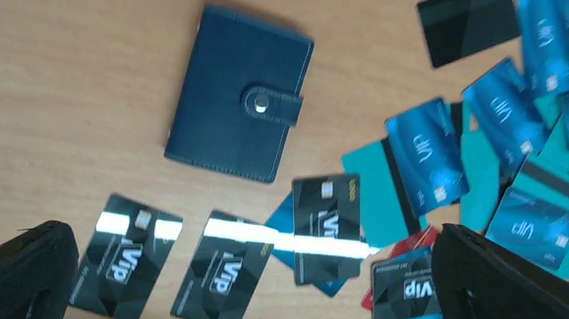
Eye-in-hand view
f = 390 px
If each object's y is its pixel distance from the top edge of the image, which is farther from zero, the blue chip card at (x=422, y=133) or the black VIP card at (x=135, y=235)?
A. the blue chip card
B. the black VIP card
B
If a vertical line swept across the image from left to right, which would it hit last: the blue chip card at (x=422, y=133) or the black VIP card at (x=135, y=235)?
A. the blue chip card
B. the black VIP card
A
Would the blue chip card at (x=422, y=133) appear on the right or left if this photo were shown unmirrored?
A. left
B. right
B
